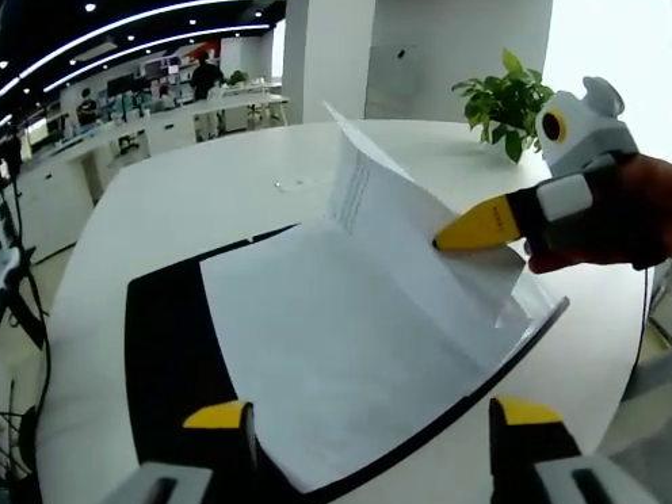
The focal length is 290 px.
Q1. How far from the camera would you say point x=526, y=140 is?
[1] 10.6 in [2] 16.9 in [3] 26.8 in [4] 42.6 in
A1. 3

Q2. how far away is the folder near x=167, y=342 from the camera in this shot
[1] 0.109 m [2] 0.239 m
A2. 2

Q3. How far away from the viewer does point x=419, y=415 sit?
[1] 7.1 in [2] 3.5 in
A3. 1

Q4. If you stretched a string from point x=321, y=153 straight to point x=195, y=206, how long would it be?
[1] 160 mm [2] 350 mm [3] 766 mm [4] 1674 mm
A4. 2

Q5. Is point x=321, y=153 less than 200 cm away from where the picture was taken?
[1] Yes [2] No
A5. 1

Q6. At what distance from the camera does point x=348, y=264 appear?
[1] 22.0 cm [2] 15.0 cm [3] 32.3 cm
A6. 3

